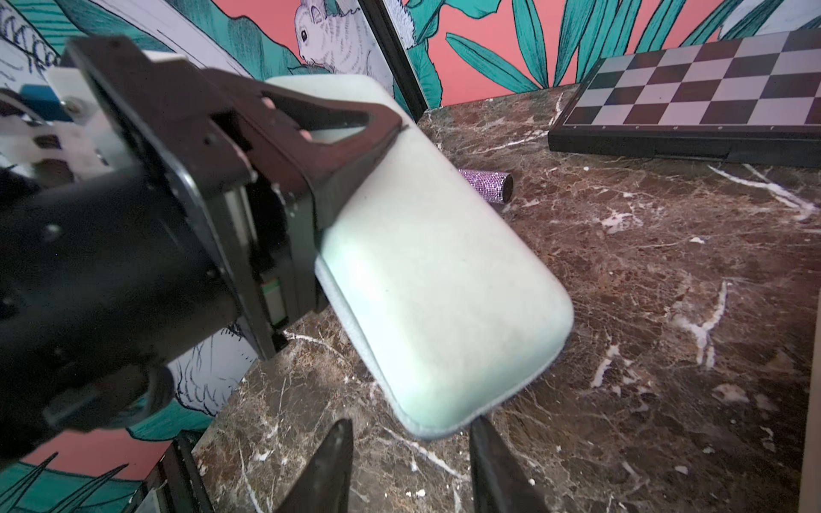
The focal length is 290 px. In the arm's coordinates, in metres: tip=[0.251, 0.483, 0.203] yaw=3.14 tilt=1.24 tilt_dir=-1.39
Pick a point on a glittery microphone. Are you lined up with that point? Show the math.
Glittery microphone: pixel (491, 184)
Where the gripper would land if it went straight down: (421, 430)
Offset right in the picture: about 0.040 m
Offset up in the picture: about 0.289 m
Picture right, in the arm's axes = (cos(yaw), sin(yaw)) = (cos(3.14), sin(3.14)) = (-1.000, 0.002)
Picture up, in the arm's axes = (-sin(yaw), cos(yaw)) = (-0.002, -1.000)
Move = offset right * picture right + offset up * picture up = 0.040 * (-1.000, 0.002) + 0.289 * (-0.002, -1.000) = (-0.041, -0.289) m
New position = tip + move = (0.251, 0.483) + (-0.041, -0.289) = (0.210, 0.194) m
Distance to move = sqrt((-0.041)^2 + (-0.289)^2) = 0.292 m
Lined up (within 0.02 m)? 0.292 >= 0.02, so no
